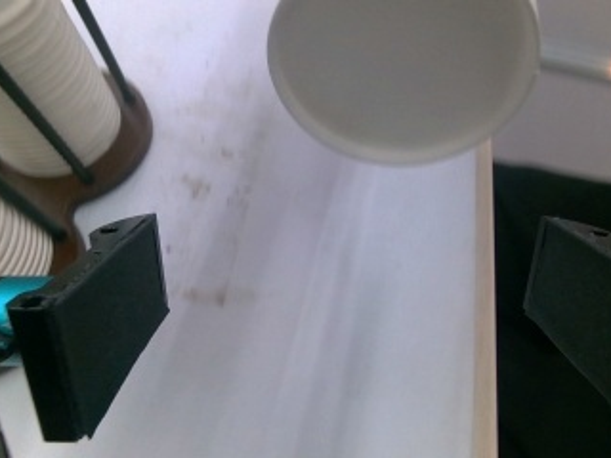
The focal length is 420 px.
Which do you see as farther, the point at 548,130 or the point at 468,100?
the point at 548,130

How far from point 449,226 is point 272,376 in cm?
13.8

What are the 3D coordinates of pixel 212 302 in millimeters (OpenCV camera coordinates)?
(-51, 41, 230)

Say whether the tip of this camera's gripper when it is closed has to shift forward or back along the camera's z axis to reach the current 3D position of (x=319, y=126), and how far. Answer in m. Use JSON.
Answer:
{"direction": "forward", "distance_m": 0.078}

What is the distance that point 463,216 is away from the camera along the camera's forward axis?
0.26 meters

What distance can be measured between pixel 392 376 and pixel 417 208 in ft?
0.34

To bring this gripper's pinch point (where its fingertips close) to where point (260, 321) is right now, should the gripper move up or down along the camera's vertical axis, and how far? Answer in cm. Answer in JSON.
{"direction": "down", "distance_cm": 4.3}

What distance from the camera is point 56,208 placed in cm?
23.9

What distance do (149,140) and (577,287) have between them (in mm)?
257

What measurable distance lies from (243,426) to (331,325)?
0.220 feet

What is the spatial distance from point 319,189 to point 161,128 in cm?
11.7

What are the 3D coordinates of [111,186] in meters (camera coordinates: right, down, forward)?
(-0.119, -0.026, 0.254)

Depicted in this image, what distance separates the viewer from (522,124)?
3.593 feet

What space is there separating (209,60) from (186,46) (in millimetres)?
23

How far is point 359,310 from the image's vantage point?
23.0 centimetres

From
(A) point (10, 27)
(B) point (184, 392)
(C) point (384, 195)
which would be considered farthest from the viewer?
(C) point (384, 195)

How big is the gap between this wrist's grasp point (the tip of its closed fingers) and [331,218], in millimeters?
142

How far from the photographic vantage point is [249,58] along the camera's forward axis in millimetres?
312

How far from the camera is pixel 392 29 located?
17.3cm

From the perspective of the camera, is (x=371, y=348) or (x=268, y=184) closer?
(x=371, y=348)

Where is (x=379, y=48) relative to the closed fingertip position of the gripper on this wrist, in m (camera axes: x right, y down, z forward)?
(0.021, -0.085, 0.063)

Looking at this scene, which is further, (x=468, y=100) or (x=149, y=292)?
(x=468, y=100)

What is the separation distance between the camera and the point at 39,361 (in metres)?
0.06

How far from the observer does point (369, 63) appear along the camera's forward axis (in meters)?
0.18

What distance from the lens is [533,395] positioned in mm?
331

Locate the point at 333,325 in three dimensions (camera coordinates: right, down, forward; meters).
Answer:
(0.015, 0.052, 0.226)

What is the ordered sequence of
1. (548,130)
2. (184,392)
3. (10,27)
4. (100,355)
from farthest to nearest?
(548,130), (184,392), (10,27), (100,355)
